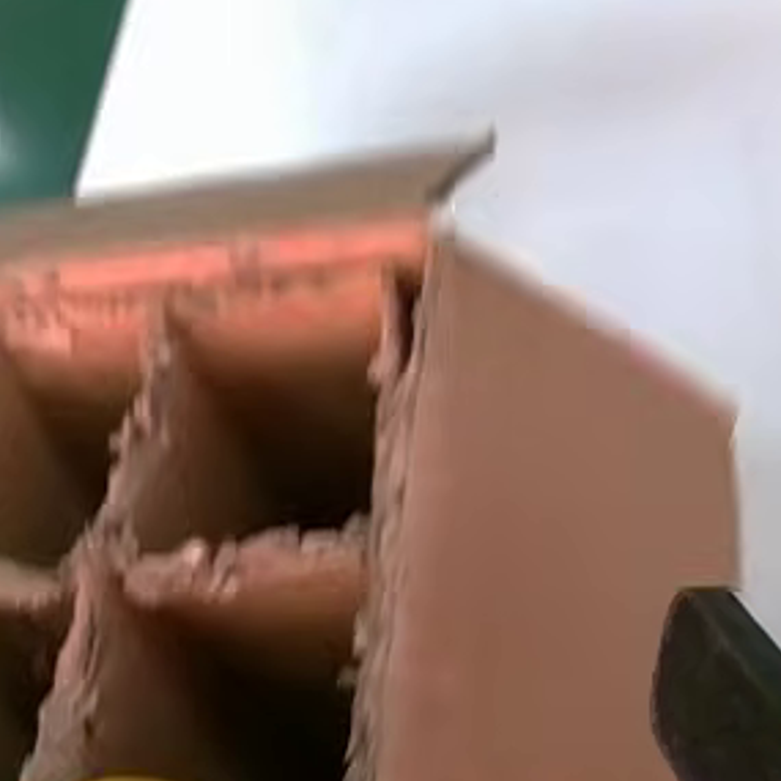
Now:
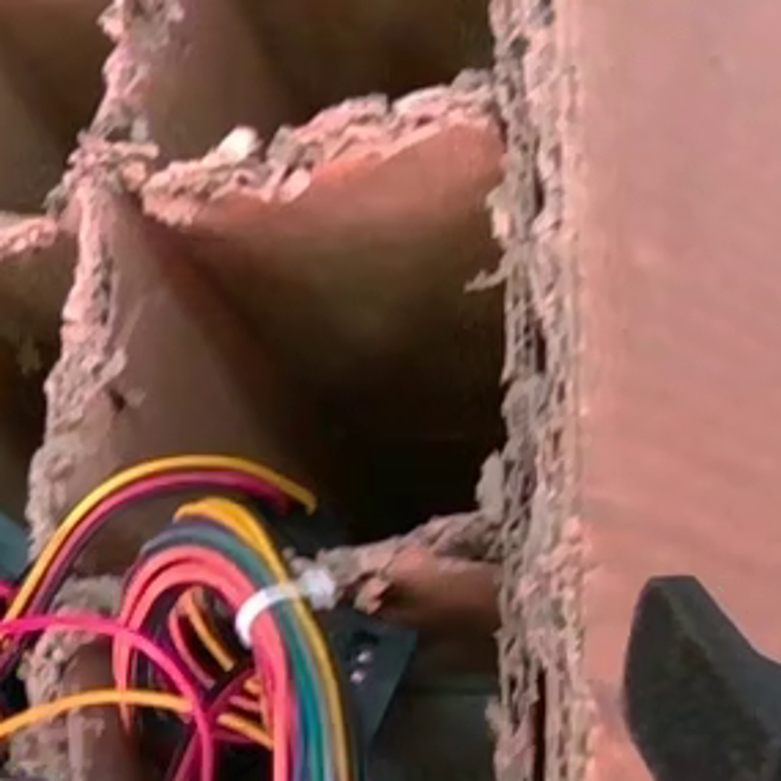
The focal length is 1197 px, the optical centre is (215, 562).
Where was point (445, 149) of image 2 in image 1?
[332, 579]
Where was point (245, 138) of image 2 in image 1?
[199, 545]
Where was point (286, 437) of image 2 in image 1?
[229, 748]
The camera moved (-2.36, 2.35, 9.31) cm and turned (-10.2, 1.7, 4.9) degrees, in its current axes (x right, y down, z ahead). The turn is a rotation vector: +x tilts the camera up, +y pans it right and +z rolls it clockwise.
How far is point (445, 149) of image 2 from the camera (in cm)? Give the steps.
Same point in image 1: (332, 579)
Lens distortion: small
Corrected for the turn = (332, 579) rotated by (10.2, -1.7, -4.9) degrees = (289, 356)
Parallax in y = 356 - 149 = 207 px
Pixels from centre = 356 - 562 = -206 px
Depth = (focal length * move down - pixels from centre * move ahead) / parallax = (1197 * 2.35 - (-206) * 9.31) / 207 = (2812.95 - (-1917.86)) / 207 = 4730.81 / 207 = 22.9 cm
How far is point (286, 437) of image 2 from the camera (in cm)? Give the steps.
Same point in image 1: (229, 748)
Lens distortion: small
Corrected for the turn = (229, 748) rotated by (10.2, -1.7, -4.9) degrees = (200, 533)
Parallax in y = 533 - 437 = 96 px
Pixels from centre = 533 - 562 = -29 px
Depth = (focal length * move down - pixels from centre * move ahead) / parallax = (1197 * 2.35 - (-29) * 9.31) / 96 = (2812.95 - (-269.99)) / 96 = 3082.94 / 96 = 32.1 cm
